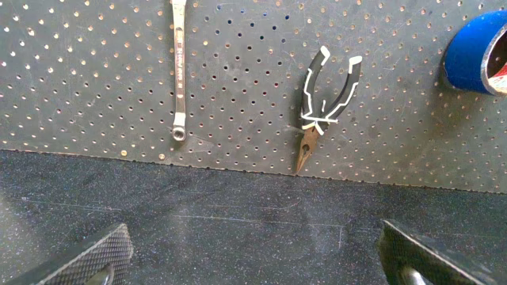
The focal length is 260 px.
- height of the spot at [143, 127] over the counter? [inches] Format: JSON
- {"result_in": 2.1}
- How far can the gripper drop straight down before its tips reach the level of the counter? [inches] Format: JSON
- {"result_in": 5.9}
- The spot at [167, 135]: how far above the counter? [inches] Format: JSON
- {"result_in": 1.8}
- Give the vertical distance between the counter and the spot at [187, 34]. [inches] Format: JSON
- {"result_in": 6.9}
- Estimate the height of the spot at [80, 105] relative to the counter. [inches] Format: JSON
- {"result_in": 3.0}
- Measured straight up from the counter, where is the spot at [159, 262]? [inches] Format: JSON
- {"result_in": 0.0}
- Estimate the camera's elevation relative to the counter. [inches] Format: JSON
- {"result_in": 9.0}
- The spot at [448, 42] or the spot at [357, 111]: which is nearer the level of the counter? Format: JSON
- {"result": "spot at [357, 111]"}
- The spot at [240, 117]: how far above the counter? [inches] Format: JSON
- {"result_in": 3.2}
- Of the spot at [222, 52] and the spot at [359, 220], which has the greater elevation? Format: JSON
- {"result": "spot at [222, 52]"}
